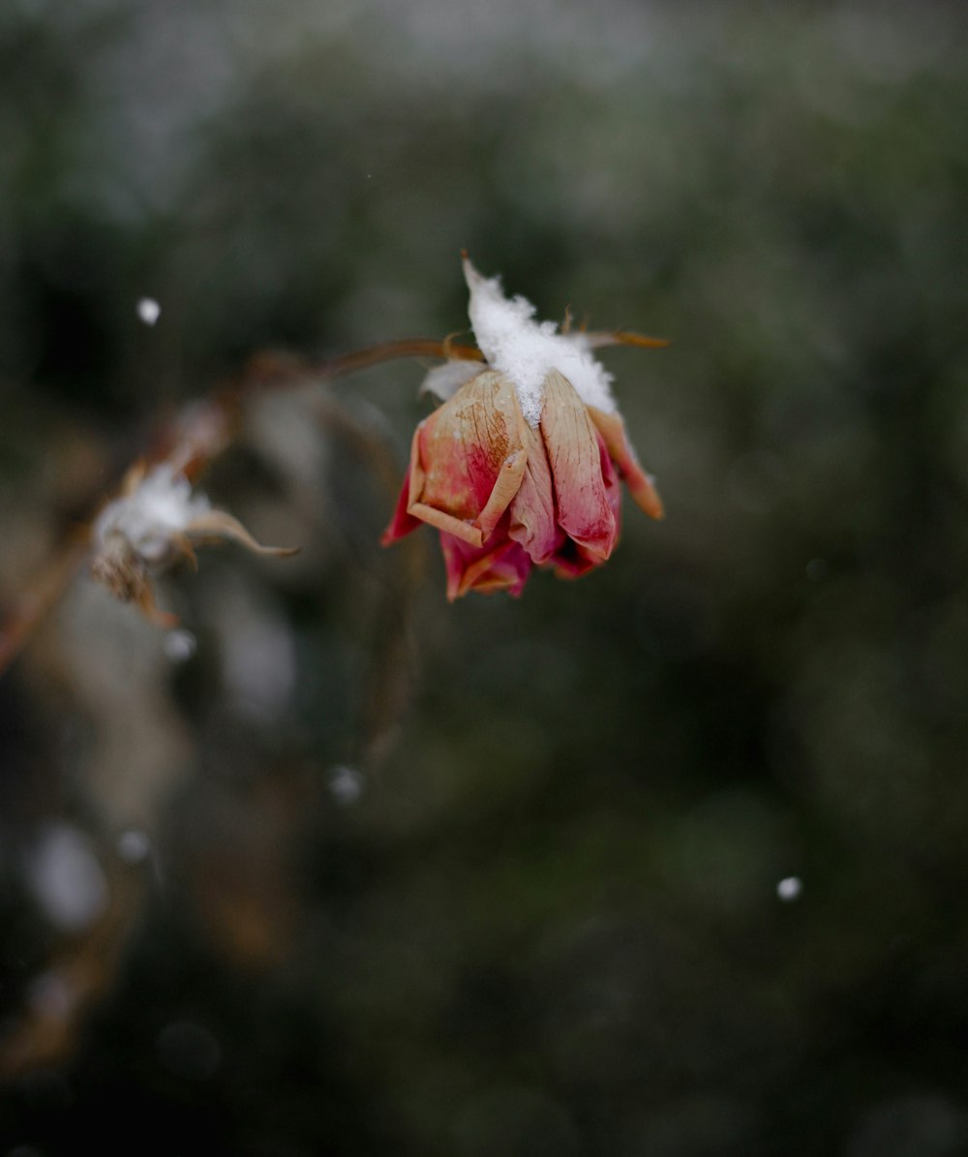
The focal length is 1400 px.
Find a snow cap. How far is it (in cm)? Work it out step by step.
Pixel: (532, 348)
Endpoints: (465, 278), (613, 412)
Size in pixels = √((613 - 465)² + (412 - 278)²) = 200 px
True size ≈ 2.6 cm
Distance from the camera = focal length · true size / size in pixels = 1400 · 2.6 / 200 = 18.2 cm
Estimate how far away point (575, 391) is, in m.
0.177
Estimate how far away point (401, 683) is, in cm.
23.8
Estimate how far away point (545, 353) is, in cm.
18.0
